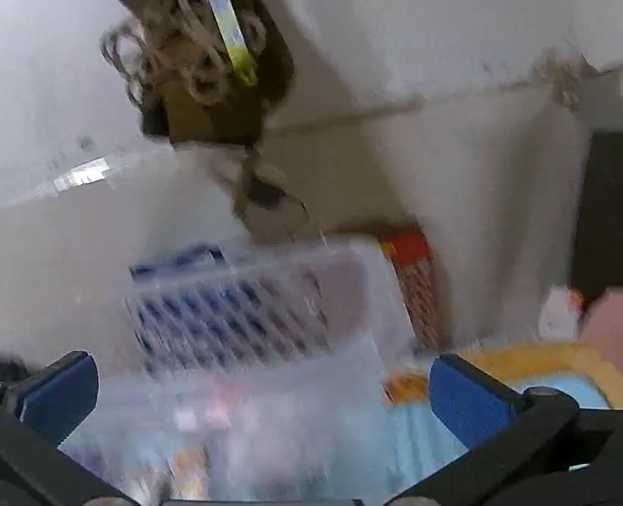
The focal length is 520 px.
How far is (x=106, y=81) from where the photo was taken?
101.0 centimetres

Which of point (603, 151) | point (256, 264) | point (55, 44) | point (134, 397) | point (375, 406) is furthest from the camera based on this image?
point (603, 151)

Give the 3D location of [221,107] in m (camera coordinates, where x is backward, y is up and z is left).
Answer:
(-0.830, 0.240, 0.147)

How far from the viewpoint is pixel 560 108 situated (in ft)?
3.800

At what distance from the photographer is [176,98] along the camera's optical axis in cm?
82.1

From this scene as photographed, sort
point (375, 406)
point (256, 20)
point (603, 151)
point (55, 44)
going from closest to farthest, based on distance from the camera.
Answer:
point (375, 406) → point (256, 20) → point (55, 44) → point (603, 151)

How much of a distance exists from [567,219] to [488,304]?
0.302 metres

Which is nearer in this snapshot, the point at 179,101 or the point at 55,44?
the point at 179,101

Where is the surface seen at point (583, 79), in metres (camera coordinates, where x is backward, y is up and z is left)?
(-1.147, 0.430, -0.700)

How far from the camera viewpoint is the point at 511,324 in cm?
124.6

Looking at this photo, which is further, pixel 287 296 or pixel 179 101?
pixel 179 101

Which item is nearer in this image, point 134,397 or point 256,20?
point 134,397

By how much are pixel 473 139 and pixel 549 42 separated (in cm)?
34.2

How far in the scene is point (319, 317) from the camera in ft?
1.262

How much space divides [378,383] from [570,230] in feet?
3.860

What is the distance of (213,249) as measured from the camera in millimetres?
1104

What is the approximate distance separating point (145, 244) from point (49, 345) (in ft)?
1.123

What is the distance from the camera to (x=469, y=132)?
113.9 cm

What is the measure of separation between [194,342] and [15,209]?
857mm

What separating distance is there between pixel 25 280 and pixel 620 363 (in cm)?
118.8

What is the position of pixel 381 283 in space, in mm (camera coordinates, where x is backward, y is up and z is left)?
(-288, -17, -39)

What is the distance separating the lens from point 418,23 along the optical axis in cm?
108.2

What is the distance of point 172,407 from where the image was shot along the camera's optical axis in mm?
211
